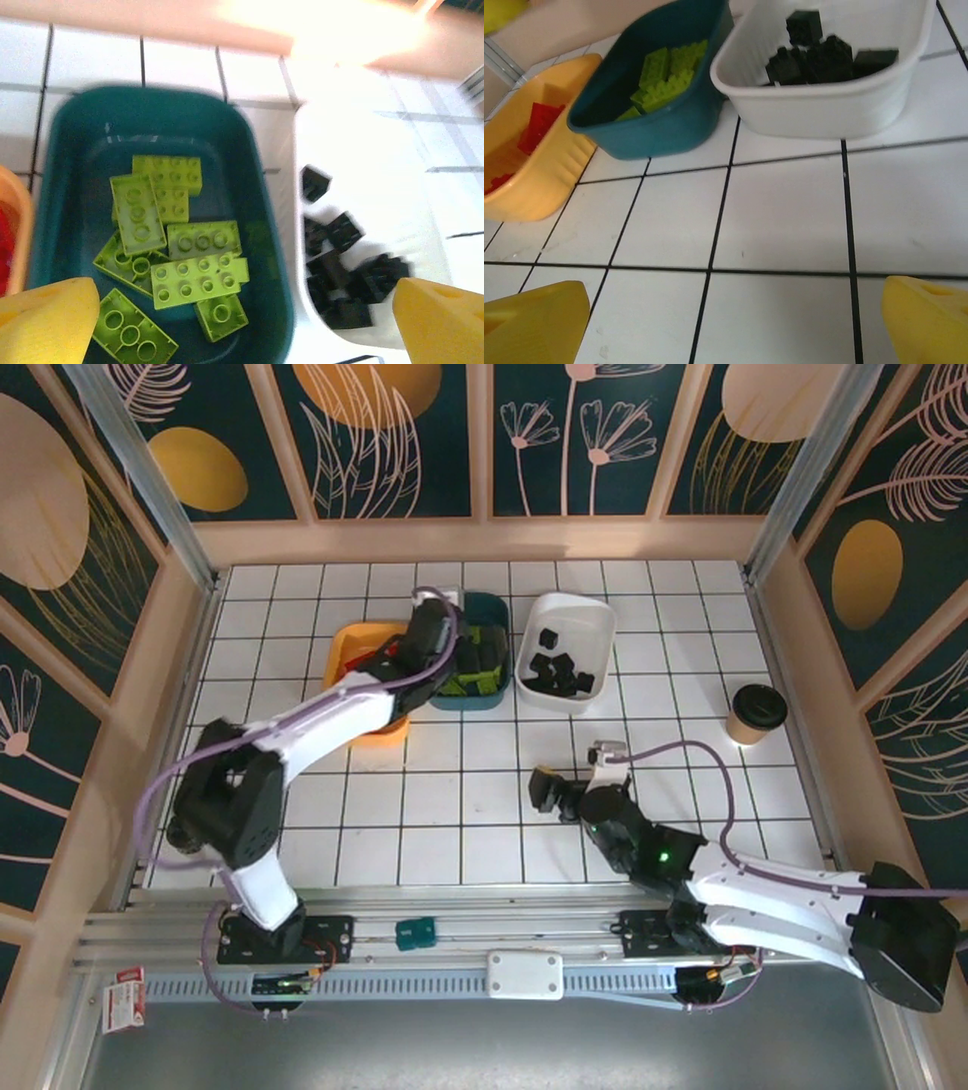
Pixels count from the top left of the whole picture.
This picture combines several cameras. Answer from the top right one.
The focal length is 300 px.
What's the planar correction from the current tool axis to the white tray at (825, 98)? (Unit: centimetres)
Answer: right: 6.6 centimeters, then up: 3.4 centimeters
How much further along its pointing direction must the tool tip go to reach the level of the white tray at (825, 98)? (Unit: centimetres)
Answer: ~14.2 centimeters
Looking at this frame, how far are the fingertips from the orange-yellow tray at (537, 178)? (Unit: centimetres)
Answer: ~28.3 centimeters
